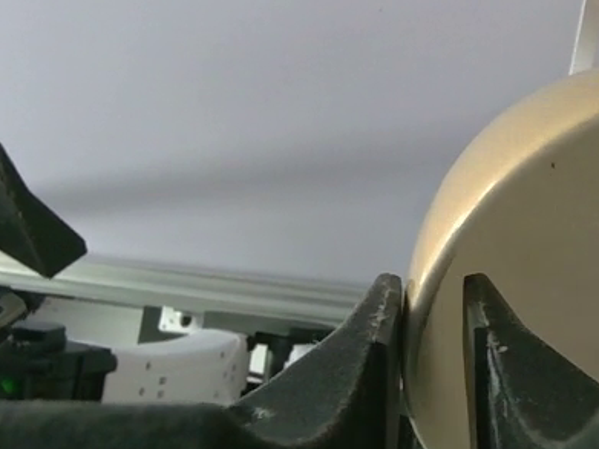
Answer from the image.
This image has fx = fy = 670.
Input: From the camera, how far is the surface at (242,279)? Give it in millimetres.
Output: 828 millimeters.
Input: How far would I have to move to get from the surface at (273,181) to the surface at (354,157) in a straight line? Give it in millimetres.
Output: 97 millimeters.
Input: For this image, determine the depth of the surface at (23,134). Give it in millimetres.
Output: 756 millimeters.
